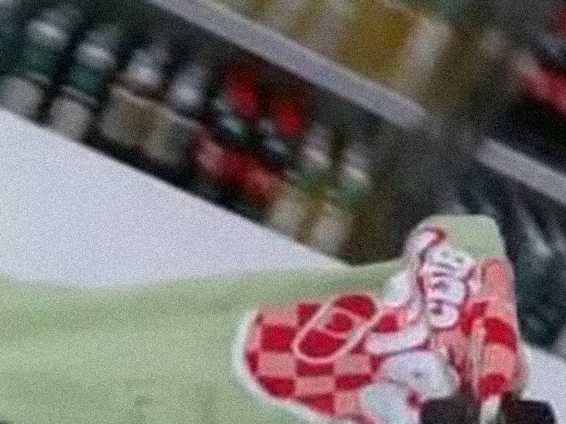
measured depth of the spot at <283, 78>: 1430 mm
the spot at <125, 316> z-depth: 391 mm
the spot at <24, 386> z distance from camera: 346 mm
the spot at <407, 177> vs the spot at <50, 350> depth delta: 921 mm
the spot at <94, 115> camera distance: 1337 mm
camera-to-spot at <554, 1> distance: 1131 mm
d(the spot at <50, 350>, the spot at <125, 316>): 37 mm
